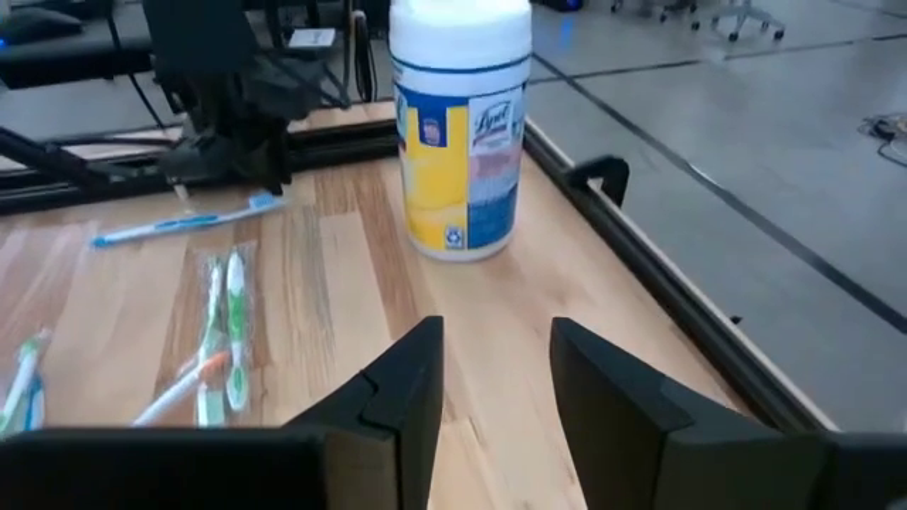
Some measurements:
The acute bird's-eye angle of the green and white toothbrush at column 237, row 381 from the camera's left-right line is 70°.
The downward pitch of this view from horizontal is 41°.
